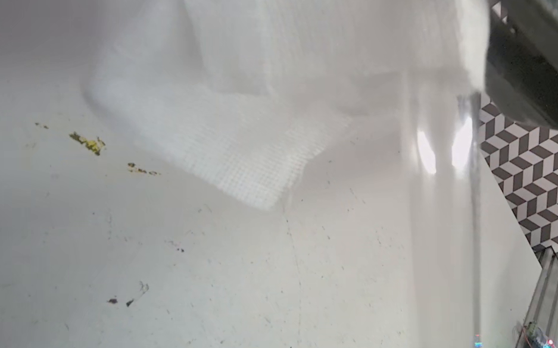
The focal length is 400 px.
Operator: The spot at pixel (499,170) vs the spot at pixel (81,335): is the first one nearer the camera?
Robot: No.
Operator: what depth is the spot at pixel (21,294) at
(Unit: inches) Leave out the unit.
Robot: 8.6
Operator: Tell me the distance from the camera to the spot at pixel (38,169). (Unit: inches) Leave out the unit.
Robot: 9.5
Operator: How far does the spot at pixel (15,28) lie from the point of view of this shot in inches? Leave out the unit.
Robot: 10.3
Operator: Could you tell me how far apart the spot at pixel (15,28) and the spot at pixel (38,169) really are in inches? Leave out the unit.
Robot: 3.0
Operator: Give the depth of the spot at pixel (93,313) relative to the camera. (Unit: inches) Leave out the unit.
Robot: 9.0
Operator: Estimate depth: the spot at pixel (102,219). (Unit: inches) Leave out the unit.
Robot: 9.7
